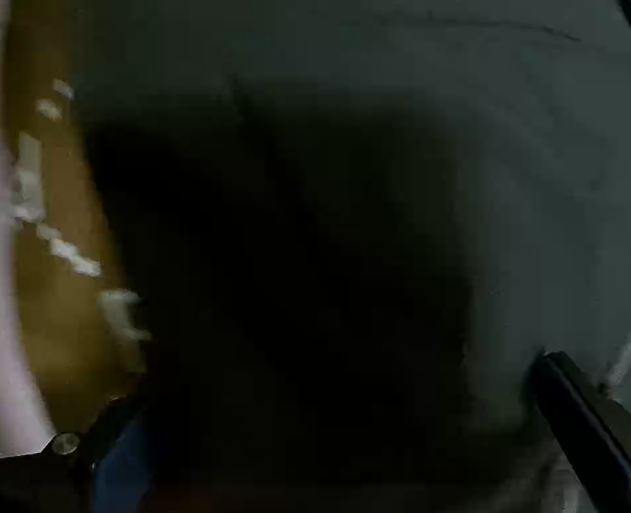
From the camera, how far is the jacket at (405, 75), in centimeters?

11 cm

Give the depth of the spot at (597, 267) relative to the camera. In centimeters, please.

12 cm

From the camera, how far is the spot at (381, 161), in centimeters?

10 cm

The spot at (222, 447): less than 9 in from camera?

yes

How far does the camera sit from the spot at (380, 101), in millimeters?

104 mm

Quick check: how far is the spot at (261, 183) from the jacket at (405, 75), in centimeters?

5 cm

